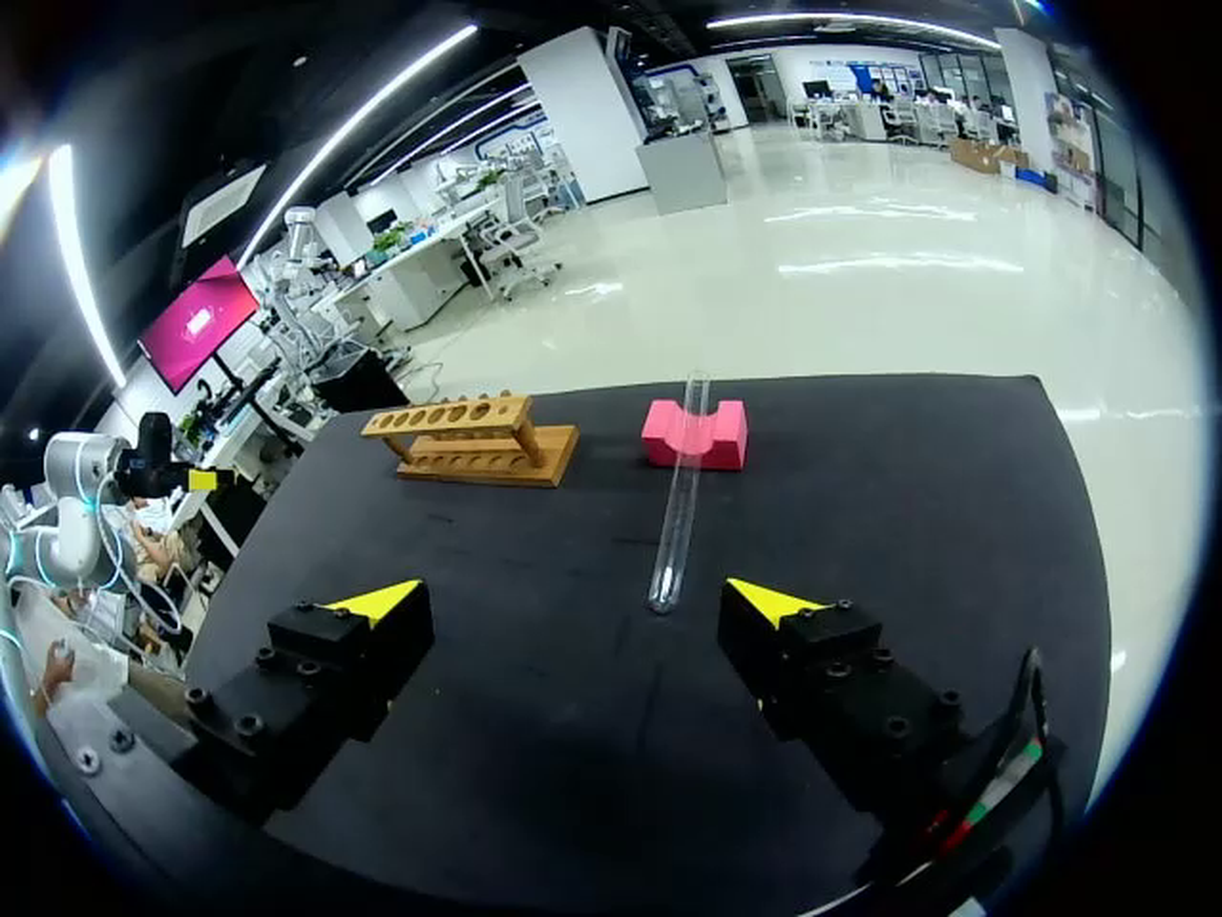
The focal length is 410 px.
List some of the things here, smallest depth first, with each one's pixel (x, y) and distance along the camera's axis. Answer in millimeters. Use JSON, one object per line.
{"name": "pink block", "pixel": [718, 440], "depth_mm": 292}
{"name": "clear glass test tube", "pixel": [676, 528], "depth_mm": 295}
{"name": "wooden test tube rack", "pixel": [485, 440], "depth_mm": 435}
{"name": "office chair", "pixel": [512, 239], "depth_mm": 2984}
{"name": "white desk", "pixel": [380, 287], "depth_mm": 3313}
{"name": "office chair", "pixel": [537, 184], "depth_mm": 4451}

